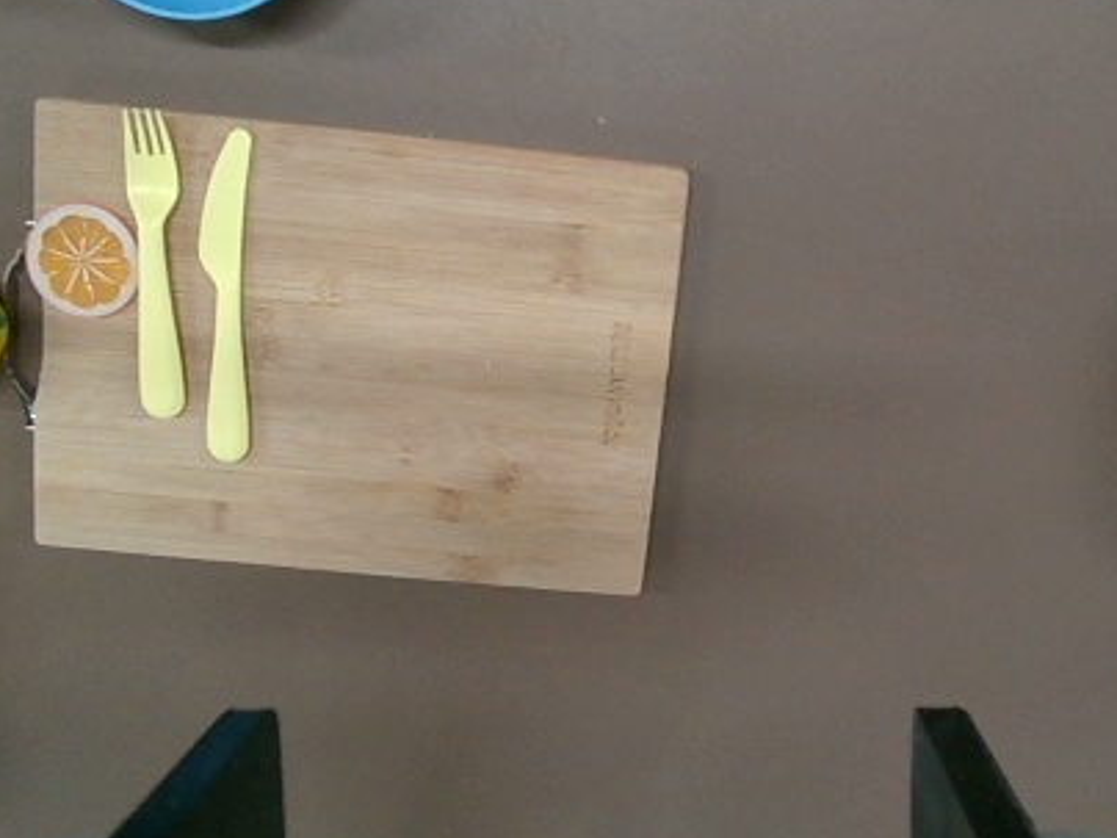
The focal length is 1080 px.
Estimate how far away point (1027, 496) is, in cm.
61.4
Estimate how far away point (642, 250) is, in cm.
56.0
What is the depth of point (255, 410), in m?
0.566
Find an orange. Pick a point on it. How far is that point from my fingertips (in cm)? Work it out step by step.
Where the fingertips would meet: pixel (599, 732), depth ~ 16.4 cm
Orange: pixel (78, 247), depth ~ 54.0 cm
Ahead = object depth - fingertip depth = 54.0 - 16.4 = 37.6 cm
Right of the fingertips ~ -28.8 cm
Down from the fingertips ~ -10.3 cm
Total distance = sqrt(ahead**2 + right**2 + down**2) = sqrt(37.6**2 + (-28.8)**2 + (-10.3)**2) = 48.5 cm
